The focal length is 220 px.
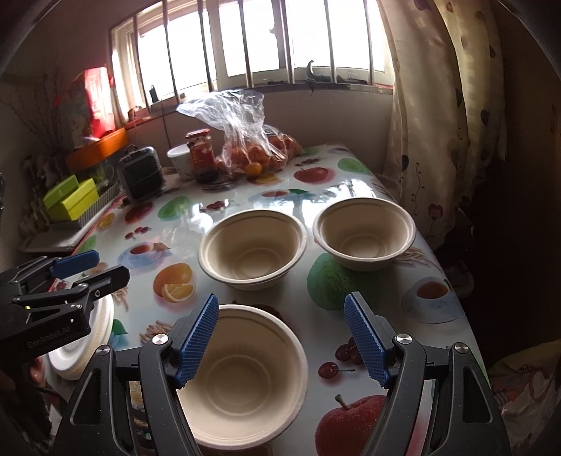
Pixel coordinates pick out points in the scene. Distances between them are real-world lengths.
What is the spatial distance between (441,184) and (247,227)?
46.8 cm

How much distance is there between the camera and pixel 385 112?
59.4cm

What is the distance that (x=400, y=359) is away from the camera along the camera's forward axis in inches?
2.49

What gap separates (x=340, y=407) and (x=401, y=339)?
0.426ft

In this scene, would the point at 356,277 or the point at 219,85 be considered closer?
the point at 356,277

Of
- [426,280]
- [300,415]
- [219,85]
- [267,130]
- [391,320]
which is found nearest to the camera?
[300,415]

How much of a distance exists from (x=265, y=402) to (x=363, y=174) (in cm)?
46.6

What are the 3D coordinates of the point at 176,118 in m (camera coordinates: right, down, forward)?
(-0.385, -0.446, 0.647)

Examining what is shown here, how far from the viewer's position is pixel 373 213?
28.8 centimetres

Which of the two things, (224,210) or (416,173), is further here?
(416,173)

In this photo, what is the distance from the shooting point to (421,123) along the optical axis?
383 mm

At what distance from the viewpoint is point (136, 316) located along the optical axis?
0.753 feet

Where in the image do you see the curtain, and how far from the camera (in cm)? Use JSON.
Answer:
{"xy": [438, 122], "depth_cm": 35.0}

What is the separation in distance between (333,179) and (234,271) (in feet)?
0.994

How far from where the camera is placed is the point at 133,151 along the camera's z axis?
0.458 m

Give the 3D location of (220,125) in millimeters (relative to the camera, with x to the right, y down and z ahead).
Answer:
(-156, -297, 498)

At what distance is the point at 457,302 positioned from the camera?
193 mm

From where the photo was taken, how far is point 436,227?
449mm
